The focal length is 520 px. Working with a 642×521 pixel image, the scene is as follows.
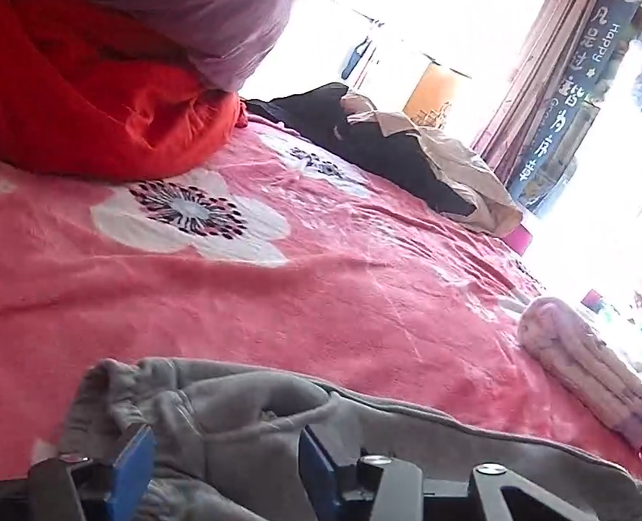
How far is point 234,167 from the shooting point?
64.0cm

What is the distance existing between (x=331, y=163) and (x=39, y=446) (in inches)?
31.00

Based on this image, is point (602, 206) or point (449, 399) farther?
point (602, 206)

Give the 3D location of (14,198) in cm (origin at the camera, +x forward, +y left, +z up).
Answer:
(33.0, 21.9, 5.0)

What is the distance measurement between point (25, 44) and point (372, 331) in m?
0.38

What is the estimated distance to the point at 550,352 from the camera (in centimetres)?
61.4

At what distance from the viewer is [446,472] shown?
306mm

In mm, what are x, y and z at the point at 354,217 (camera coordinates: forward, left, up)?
(695, -45, 57)

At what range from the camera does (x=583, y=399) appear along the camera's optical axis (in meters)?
0.59

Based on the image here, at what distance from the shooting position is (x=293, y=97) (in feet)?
4.02

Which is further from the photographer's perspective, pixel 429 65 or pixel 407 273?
pixel 429 65

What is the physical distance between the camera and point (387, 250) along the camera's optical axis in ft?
2.15

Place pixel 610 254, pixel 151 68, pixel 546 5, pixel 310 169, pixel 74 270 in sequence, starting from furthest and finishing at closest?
pixel 546 5, pixel 610 254, pixel 310 169, pixel 151 68, pixel 74 270

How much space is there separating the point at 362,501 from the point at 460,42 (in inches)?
145.79

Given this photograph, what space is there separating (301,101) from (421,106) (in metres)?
2.51

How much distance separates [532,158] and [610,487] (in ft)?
6.95

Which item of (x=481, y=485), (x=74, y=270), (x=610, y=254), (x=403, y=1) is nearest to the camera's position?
(x=481, y=485)

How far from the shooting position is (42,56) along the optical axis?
0.36 m

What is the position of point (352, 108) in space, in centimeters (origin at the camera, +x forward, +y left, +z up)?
(111.0, -7.5, 33.2)

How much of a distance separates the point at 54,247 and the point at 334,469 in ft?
0.91

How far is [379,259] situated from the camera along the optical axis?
1.987ft

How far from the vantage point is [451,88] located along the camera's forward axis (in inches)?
130.23

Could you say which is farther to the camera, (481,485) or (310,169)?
(310,169)
